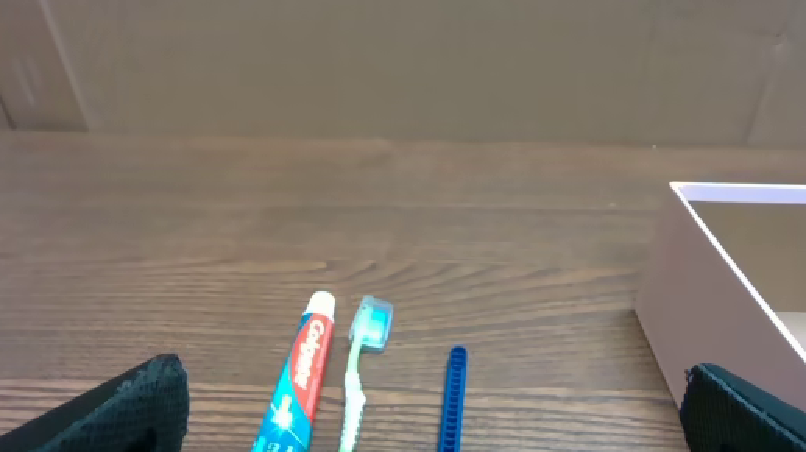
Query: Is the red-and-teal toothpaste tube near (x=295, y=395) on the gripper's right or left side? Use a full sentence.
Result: Relative to my fingers, the red-and-teal toothpaste tube near (x=295, y=395) is on my left.
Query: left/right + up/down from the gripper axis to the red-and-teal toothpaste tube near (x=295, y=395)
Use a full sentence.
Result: To line the gripper up with the red-and-teal toothpaste tube near (x=295, y=395) in its own frame, it should move 7.8 cm left and 14.2 cm down.
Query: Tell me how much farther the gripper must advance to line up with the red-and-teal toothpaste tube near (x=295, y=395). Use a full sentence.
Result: The forward offset of the red-and-teal toothpaste tube near (x=295, y=395) from the gripper's fingertips along the approach axis is 12.9 cm.
